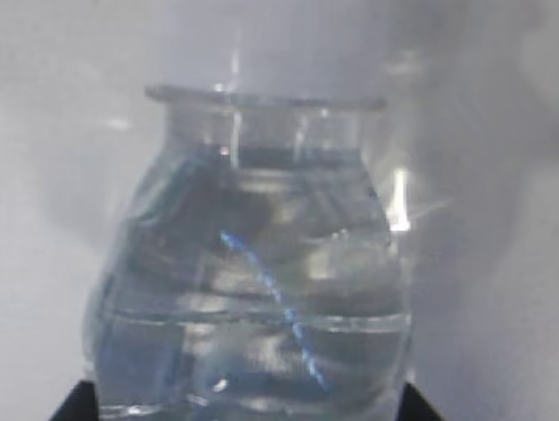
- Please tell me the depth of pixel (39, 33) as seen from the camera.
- 13.6 cm
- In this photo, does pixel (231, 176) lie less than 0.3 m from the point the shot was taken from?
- yes
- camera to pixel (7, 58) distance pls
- 13.8 cm
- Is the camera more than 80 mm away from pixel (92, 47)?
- yes
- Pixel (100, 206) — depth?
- 14.4 cm
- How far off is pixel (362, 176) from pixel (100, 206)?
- 4.9 cm
